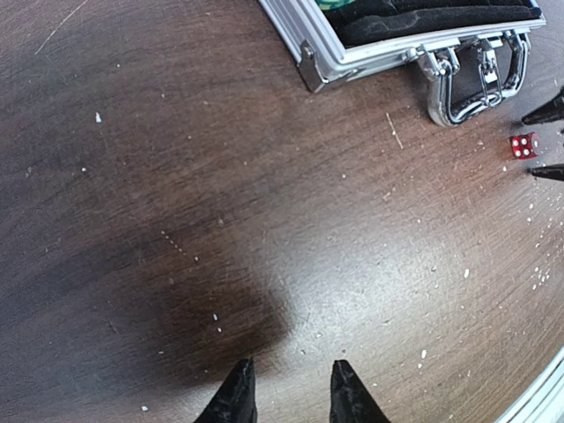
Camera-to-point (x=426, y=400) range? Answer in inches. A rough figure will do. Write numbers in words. six inches
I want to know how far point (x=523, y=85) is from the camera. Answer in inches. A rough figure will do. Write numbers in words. six inches
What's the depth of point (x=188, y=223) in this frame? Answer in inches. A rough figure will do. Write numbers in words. four inches
